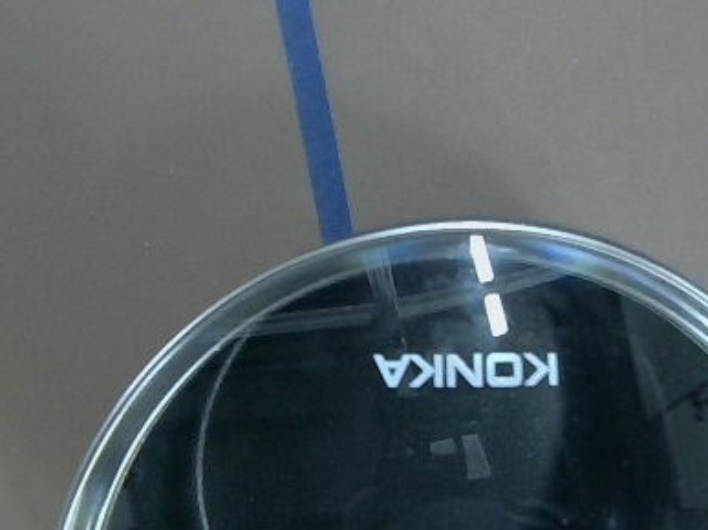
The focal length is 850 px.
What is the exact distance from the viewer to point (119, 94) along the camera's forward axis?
0.849ft

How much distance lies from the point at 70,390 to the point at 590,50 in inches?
7.54

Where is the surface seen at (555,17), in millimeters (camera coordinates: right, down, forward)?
(62, -76, 256)

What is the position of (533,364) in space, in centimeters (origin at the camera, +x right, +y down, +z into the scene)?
(4.9, 2.7, 23.0)

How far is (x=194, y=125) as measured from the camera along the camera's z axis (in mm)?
260

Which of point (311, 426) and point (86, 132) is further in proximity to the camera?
point (86, 132)

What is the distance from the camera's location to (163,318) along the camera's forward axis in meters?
0.27

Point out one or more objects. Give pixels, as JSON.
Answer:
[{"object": "lid", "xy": [458, 437]}]

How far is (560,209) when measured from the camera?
26.2 centimetres

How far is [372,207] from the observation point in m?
0.26

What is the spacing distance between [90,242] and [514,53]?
142 mm

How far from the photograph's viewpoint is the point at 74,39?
0.26 m

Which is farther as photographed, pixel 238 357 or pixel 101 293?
pixel 101 293

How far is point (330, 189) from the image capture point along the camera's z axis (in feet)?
0.86

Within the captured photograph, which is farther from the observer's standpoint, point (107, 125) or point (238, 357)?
point (107, 125)

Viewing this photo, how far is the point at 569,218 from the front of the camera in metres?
0.26

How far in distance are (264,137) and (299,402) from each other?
0.267 ft

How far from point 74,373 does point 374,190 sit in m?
0.11
